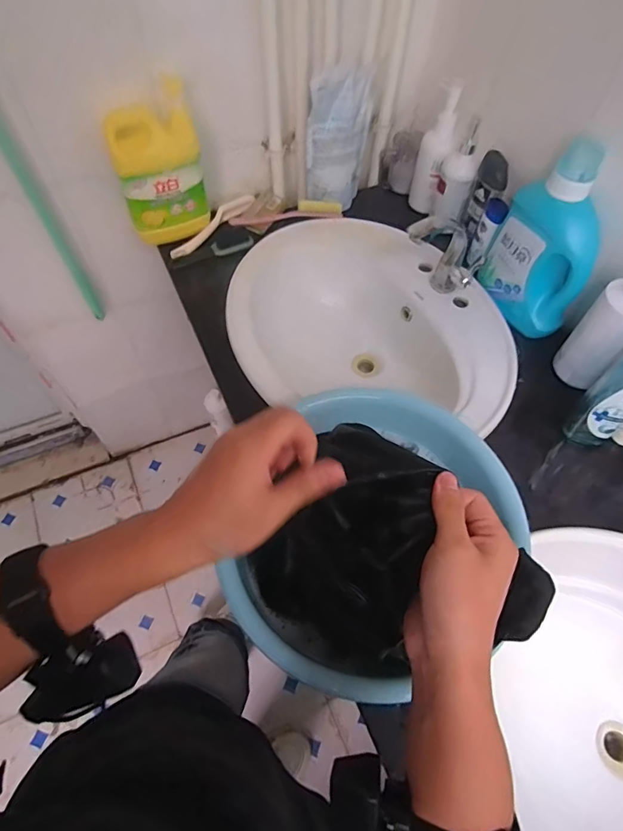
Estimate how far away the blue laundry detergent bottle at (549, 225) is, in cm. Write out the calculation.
Edges: (597, 141), (509, 324)
Actual size ≈ 31.1 cm
Apparent size = sqrt((597 - 509)^2 + (324 - 141)^2) = 203 px
Focal length ≈ 470 px
Distance from the camera = focal length * actual size / apparent size = 470 * 31.1 / 203 = 72.0 cm
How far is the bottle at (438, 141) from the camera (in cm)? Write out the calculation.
Edges: (460, 84), (412, 209)
Actual size ≈ 25.2 cm
Apparent size = sqrt((460 - 412)^2 + (209 - 84)^2) = 134 px
Distance from the camera = focal length * actual size / apparent size = 470 * 25.2 / 134 = 88.4 cm
